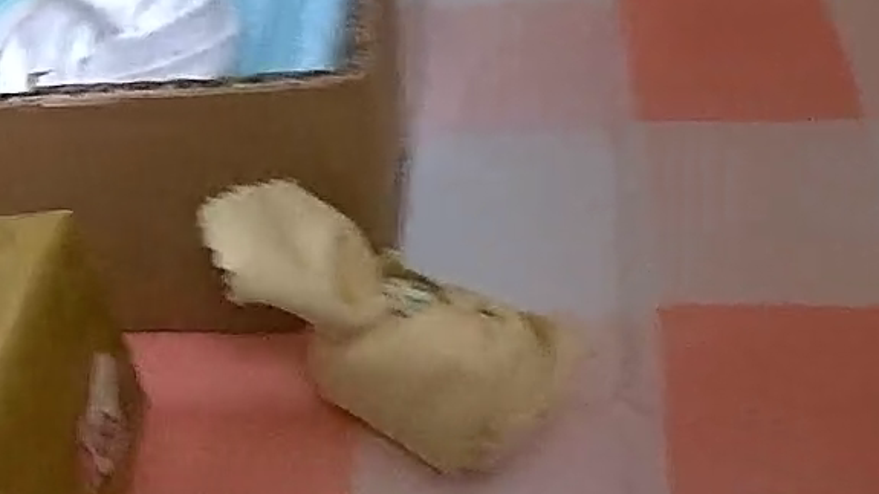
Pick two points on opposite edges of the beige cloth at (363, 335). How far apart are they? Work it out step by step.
True size ≈ 2.7 cm
Opposite edges: (330, 400), (401, 263)
Size in pixels = √((401 - 330)² + (400 - 263)²) = 154 px
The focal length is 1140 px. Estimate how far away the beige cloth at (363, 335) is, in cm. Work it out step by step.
Distance = focal length · true size / size in pixels = 1140 · 2.7 / 154 = 20.0 cm
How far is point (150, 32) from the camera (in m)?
0.20
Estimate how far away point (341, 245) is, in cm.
18.0
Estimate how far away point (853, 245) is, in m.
0.22
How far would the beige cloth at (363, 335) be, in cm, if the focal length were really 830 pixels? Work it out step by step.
Distance = focal length · true size / size in pixels = 830 · 2.7 / 154 = 14.6 cm
